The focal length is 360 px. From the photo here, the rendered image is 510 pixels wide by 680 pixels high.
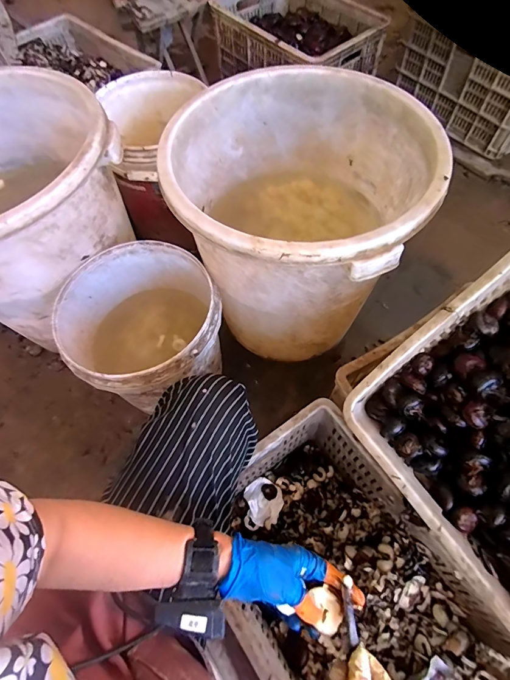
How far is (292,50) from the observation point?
3.717 ft

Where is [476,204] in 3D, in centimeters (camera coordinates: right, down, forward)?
(78.1, -48.0, 127.5)

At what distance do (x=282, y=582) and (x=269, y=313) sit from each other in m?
0.433

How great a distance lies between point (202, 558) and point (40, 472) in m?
0.689

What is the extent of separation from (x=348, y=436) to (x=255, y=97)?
2.183 feet

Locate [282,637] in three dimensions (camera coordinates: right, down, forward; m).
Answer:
(0.046, 0.510, 0.620)

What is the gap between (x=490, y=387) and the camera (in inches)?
17.86

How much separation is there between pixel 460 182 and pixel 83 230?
125.5cm

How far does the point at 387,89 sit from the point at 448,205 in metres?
0.810

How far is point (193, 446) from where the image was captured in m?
0.455

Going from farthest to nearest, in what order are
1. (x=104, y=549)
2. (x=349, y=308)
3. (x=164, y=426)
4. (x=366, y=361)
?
(x=349, y=308)
(x=366, y=361)
(x=164, y=426)
(x=104, y=549)

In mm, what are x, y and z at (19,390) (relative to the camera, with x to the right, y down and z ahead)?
(-631, 135, 969)

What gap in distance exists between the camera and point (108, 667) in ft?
1.060

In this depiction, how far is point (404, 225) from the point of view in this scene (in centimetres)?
49.4

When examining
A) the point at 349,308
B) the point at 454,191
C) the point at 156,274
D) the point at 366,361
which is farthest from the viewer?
the point at 454,191

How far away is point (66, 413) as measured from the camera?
93.5 cm

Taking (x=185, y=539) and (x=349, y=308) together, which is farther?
(x=349, y=308)

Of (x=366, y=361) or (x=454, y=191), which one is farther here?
(x=454, y=191)

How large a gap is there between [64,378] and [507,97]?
158.3 cm

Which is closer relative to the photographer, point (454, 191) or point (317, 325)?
point (317, 325)

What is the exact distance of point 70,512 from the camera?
1.084ft

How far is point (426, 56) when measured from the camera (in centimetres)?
125.1

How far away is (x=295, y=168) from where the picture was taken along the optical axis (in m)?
0.841
